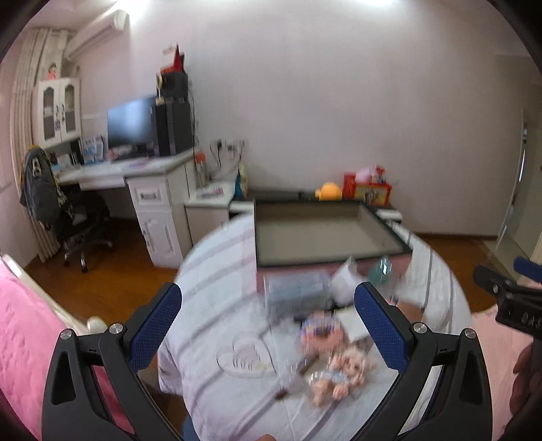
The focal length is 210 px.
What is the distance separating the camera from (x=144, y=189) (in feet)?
3.50

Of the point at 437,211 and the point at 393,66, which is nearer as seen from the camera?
the point at 393,66

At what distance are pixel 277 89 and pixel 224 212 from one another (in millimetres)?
925

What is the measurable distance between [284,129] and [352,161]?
560 millimetres

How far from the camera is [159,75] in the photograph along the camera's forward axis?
94.8cm

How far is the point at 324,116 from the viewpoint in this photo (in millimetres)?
1299

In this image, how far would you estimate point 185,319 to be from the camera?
256 millimetres

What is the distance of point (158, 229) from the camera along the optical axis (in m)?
1.21

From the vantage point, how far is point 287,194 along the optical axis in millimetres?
1468

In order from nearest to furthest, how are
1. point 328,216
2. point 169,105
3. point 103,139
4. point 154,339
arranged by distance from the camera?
point 154,339 < point 328,216 < point 169,105 < point 103,139

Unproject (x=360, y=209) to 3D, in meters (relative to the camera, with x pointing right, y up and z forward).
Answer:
(0.246, 0.037, 0.503)

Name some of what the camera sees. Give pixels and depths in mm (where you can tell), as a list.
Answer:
- teal container [380, 269]: 272 mm
- shallow dark-rimmed tray [325, 233]: 458 mm
- small colourful packet [318, 327]: 222 mm
- clear plastic box [296, 288]
- striped bedsheet [216, 305]: 281 mm
- baby doll [342, 371]: 167 mm

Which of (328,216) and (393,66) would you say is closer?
(328,216)

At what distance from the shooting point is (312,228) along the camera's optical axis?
1.562ft

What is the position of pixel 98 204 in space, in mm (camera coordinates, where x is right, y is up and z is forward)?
(-1414, 159, 1341)

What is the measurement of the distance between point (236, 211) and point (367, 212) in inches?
36.67

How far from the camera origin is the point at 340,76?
1.14m

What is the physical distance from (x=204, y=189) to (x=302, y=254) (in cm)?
122.2
